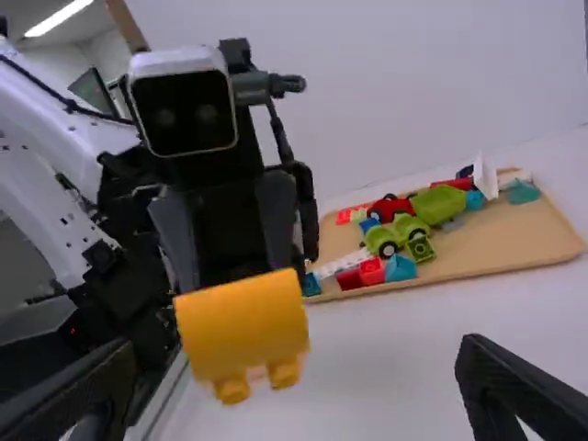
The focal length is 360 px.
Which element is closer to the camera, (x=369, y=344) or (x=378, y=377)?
(x=378, y=377)

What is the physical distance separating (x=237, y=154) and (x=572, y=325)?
1.197 ft

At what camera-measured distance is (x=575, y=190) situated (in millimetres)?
524

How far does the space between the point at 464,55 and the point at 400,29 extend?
0.129m

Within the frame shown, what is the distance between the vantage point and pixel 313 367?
431mm

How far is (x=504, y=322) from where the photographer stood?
38.0 cm

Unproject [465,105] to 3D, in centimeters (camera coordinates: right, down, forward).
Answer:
(33.5, -23.5, 70.3)

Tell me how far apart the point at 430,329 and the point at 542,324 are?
0.360ft

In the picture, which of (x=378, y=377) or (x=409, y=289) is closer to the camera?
(x=378, y=377)

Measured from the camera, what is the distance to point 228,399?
0.103m

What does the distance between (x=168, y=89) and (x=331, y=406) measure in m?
0.346

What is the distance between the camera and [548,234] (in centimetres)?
46.2

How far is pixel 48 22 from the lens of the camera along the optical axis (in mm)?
3312

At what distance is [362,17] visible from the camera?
0.662m

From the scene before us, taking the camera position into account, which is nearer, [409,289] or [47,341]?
[409,289]

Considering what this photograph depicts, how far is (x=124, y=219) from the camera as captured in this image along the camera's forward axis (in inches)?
11.76

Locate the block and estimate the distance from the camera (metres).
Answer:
(243, 323), 0.094 metres

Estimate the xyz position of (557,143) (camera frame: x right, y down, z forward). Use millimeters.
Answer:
(484, -150, 658)
